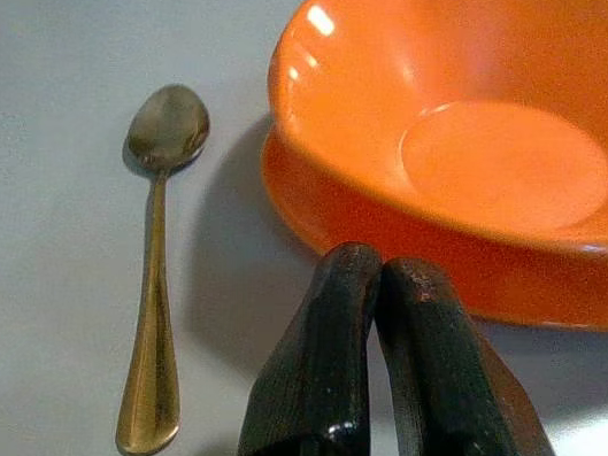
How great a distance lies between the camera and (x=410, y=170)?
202 mm

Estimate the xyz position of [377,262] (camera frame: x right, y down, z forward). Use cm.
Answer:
(1.5, 0.7, 9.2)

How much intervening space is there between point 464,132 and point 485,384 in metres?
0.168

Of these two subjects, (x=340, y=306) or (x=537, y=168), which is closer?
(x=340, y=306)

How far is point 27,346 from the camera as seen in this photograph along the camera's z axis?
16.4cm

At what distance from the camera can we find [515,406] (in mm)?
59

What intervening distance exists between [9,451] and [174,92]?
0.574ft

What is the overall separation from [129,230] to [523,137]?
0.172m

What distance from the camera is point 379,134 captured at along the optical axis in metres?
0.205

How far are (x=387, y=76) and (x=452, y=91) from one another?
0.033 metres

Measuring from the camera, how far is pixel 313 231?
0.564 feet

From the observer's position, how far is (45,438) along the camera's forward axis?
5.54 inches

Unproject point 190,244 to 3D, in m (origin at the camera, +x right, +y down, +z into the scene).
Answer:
(-0.044, 0.006, 0.188)

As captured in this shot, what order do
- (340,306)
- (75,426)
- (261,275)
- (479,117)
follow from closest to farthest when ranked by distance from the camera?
1. (340,306)
2. (75,426)
3. (261,275)
4. (479,117)

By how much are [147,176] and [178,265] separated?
0.061m

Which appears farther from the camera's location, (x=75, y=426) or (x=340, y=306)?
(x=75, y=426)

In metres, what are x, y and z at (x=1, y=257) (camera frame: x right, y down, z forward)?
(-0.121, 0.012, 0.195)

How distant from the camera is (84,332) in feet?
0.540

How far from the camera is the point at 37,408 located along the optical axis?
0.148 meters

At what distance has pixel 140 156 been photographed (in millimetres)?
216

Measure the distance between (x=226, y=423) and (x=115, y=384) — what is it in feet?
0.129

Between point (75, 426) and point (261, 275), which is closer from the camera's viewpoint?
point (75, 426)

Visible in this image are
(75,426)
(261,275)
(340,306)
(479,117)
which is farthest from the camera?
(479,117)
